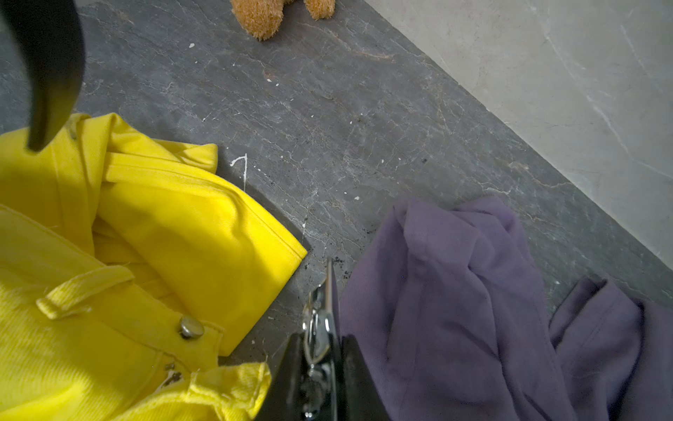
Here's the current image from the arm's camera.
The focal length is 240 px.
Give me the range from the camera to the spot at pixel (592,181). 36.2 cm
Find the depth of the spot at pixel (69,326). 11.8 cm
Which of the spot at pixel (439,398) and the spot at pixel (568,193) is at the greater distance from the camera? the spot at pixel (568,193)
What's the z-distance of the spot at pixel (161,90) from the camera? 32.3 cm
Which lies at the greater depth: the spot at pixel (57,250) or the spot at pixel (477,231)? the spot at pixel (477,231)
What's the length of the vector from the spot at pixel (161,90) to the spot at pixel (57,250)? 25.6 cm
